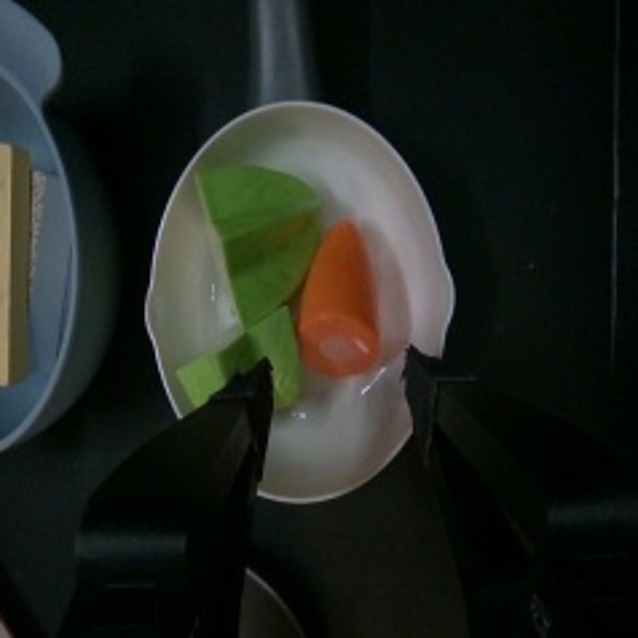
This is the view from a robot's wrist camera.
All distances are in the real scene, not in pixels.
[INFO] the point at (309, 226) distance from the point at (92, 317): 8.9 centimetres
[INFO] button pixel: No button in view
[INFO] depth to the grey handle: 16.6 centimetres
